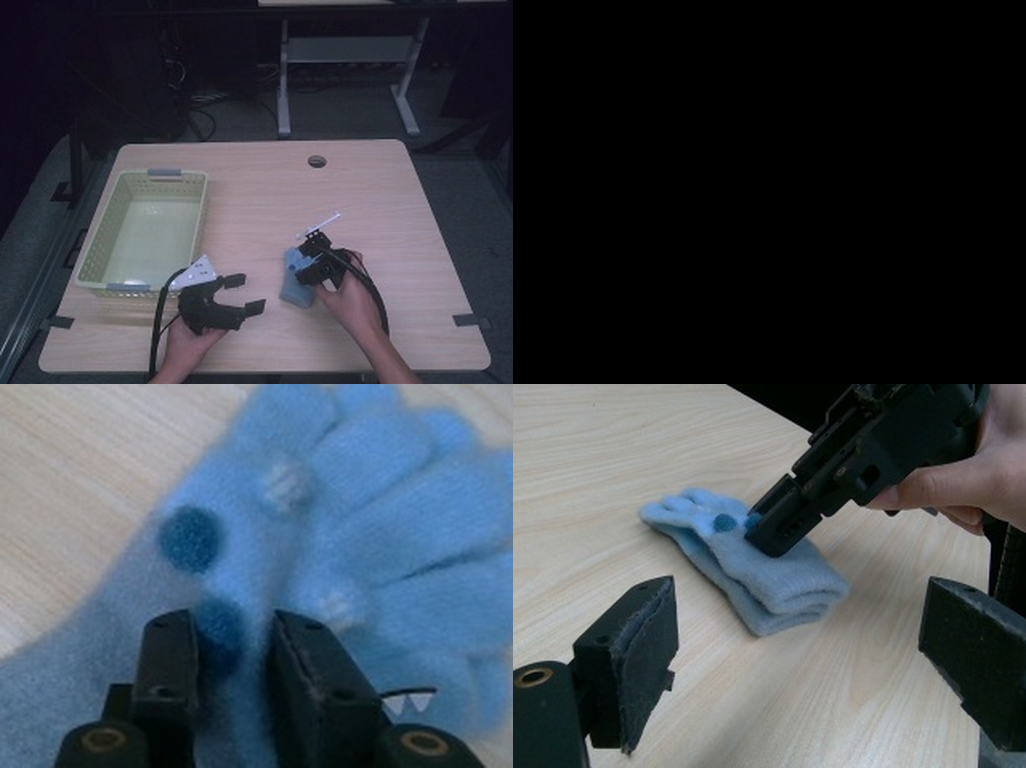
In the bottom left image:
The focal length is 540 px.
Which is further into the scene, the point at column 13, row 479 or the point at column 253, row 427?
Answer:
The point at column 13, row 479
Say the depth of the light blue glove seen at column 348, row 566.
Answer:
10.2cm
Depth of the point at column 323, row 536 from the viewer?
Answer:
10.4cm
Guess how far the point at column 172, row 551 is from the lens.
Answer:
9.7cm
At what distance from the camera does the point at column 285, row 439 appear?
Answer:
11.0cm
For this image, determine the depth of the point at column 35, row 754.
Answer:
9.3cm
Please report the distance between the lens and the point at column 251, row 593.
Answer:
9.5cm
